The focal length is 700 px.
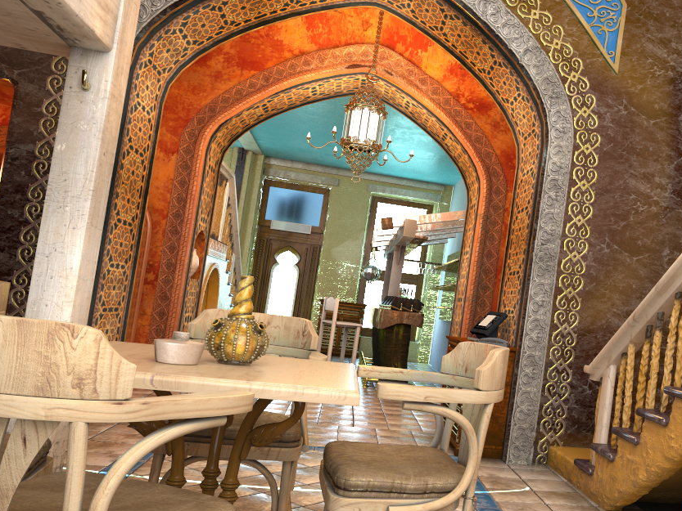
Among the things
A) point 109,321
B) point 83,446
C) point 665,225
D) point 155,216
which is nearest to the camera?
point 83,446

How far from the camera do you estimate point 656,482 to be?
4113 millimetres

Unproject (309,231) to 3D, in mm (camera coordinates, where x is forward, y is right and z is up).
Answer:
(17368, -694, 557)

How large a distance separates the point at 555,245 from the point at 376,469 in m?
4.02

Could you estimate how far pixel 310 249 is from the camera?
57.2 ft

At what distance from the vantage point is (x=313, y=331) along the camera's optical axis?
388 centimetres

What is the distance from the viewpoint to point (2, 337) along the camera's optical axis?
5.65 feet

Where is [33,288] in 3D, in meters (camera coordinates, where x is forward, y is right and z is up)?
(4.15, -1.55, -0.18)

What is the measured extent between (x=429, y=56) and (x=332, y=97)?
1810 millimetres

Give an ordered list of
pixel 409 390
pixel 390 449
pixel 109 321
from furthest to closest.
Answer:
pixel 109 321 > pixel 390 449 > pixel 409 390

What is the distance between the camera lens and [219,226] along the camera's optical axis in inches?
466

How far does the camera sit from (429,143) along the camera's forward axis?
43.8 ft

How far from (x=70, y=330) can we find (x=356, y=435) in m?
5.50

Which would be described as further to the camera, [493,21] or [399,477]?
[493,21]

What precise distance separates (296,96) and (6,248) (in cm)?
484

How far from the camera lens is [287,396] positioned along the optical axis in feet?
7.54

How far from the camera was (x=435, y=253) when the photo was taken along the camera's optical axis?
56.7 feet

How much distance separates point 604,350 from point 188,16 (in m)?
4.61

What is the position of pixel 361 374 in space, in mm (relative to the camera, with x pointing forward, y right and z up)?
(3196, 101, -534)

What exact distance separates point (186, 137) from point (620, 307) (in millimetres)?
5933

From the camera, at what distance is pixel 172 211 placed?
375 inches

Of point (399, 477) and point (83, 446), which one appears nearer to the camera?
point (83, 446)

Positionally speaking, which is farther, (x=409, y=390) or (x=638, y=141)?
(x=638, y=141)
